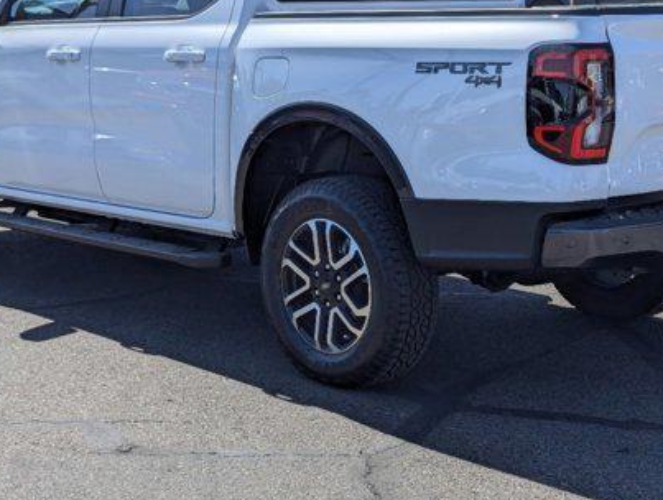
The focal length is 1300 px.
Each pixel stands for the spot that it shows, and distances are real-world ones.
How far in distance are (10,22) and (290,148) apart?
6.84ft

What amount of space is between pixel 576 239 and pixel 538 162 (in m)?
0.30

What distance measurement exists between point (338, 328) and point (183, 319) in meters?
1.41

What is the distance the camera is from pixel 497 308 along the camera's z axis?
659 cm

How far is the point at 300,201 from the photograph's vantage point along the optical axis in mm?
5178

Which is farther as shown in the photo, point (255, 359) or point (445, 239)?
point (255, 359)

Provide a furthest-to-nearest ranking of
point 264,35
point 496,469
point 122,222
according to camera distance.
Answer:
1. point 122,222
2. point 264,35
3. point 496,469

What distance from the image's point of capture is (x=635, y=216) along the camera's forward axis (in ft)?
15.0

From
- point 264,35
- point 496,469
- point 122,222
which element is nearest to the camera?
point 496,469

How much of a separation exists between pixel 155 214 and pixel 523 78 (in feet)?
7.11

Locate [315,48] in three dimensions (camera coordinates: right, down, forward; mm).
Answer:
(-64, -781, 5034)

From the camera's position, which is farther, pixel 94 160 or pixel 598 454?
pixel 94 160

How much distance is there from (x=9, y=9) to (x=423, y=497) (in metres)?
3.81

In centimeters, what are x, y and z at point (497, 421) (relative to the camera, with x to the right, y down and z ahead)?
(63, 65, 494)

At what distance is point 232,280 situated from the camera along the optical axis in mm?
7251

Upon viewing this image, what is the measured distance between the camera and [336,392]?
5.26 m

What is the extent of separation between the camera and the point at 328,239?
5.13 m

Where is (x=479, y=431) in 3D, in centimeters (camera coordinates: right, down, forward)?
(55, 67, 483)

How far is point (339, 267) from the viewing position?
5114 mm

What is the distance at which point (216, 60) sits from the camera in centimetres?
546

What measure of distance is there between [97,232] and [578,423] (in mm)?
2586

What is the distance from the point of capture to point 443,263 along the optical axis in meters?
4.74

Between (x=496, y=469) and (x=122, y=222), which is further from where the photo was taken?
(x=122, y=222)
